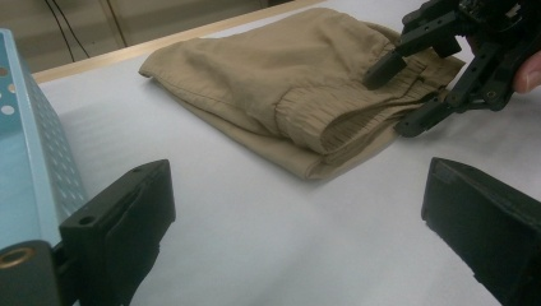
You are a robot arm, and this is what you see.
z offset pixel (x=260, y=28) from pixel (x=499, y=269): 12.4 inches
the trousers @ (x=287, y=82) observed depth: 9.3 inches
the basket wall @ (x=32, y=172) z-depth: 4.0 inches
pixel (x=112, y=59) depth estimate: 16.7 inches
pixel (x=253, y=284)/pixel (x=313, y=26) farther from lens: pixel (x=313, y=26)
